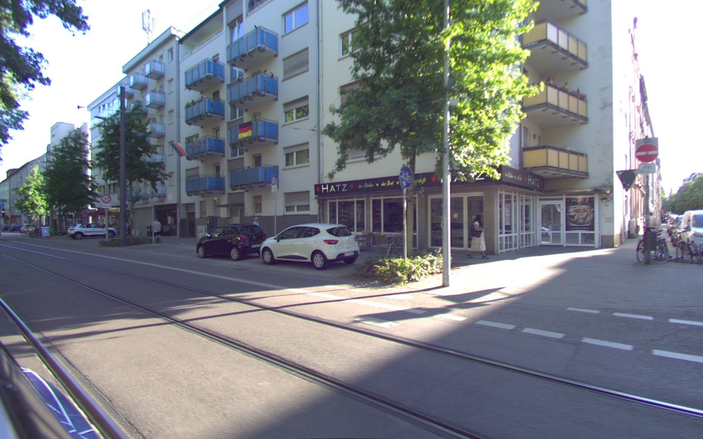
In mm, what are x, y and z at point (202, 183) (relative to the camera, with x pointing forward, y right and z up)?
(27012, -10602, 2481)

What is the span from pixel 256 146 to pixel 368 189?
9.54m

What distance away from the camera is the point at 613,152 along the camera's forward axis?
58.4 ft

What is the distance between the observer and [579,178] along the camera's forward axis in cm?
1780

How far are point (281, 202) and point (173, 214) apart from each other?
20.8 metres

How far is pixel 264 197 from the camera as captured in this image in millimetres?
24160

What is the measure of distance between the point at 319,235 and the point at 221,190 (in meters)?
17.8

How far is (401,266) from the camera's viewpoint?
9542 millimetres

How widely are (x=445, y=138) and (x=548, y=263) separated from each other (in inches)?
262

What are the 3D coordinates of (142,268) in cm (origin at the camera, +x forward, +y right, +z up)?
(1336, -745, -179)

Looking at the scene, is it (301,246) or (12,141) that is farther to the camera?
(12,141)

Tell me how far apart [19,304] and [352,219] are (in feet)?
52.9

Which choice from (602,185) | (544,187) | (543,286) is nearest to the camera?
(543,286)

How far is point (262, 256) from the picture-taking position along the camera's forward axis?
13.6m

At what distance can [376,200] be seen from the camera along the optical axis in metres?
18.0

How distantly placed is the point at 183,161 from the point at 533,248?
28052 millimetres

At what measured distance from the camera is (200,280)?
10.2m

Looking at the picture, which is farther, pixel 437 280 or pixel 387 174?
pixel 387 174

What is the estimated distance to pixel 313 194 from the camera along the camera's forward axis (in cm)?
2100

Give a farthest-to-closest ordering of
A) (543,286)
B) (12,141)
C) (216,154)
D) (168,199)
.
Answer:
(12,141), (168,199), (216,154), (543,286)

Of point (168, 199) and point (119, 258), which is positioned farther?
point (168, 199)

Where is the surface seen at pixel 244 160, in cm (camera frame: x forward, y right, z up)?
(2580, -718, 397)

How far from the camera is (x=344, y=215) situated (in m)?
21.4
